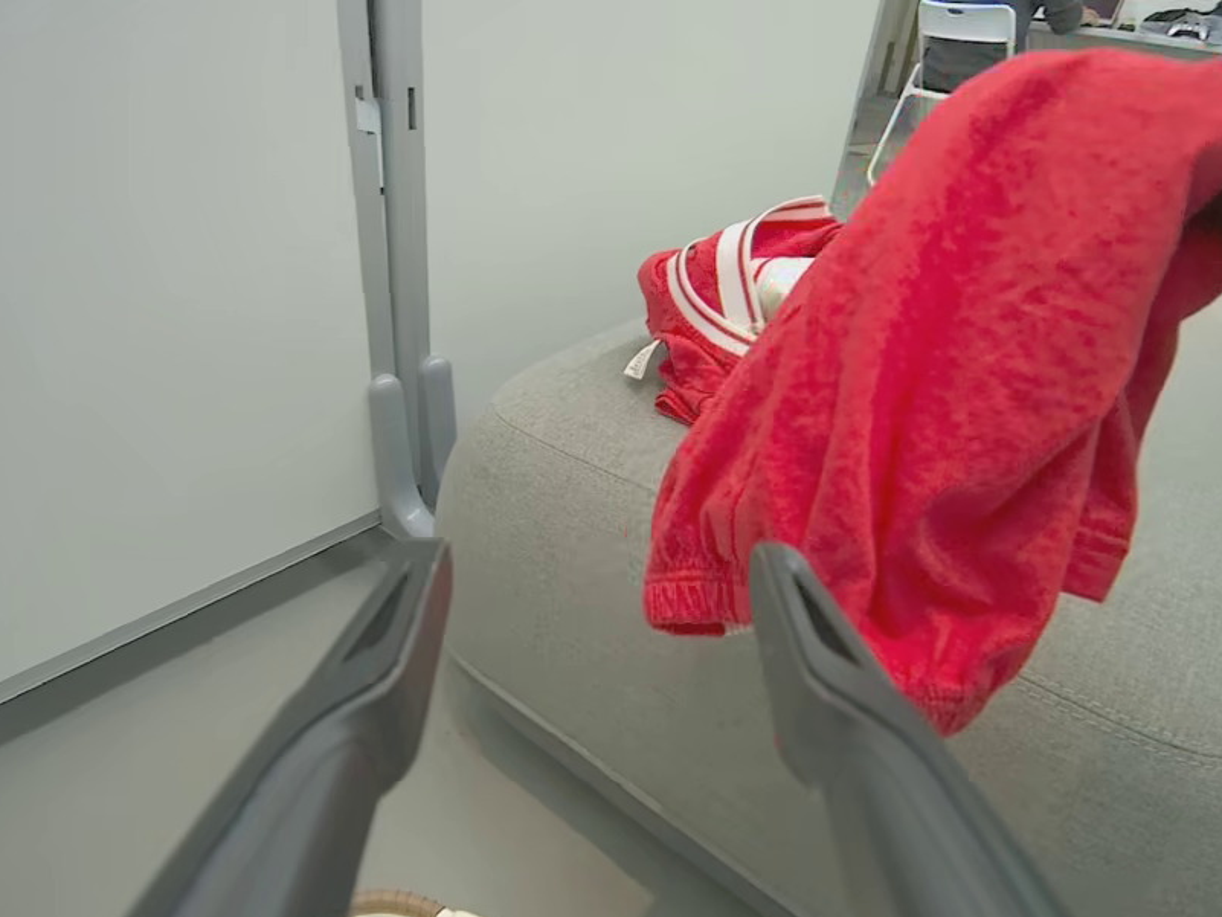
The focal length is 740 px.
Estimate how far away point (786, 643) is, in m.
0.087
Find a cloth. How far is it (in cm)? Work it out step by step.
Location: (914, 444)
Endpoints: (800, 284), (1142, 430)
Size in the image = √((1142 − 800)² + (430 − 284)²) = 372 px
Actual size ≈ 9.2 cm
Depth = focal length × actual size ÷ size in the image = 740 × 9.2 ÷ 372 = 18.3 cm
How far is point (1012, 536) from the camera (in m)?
0.182
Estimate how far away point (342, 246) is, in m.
0.678
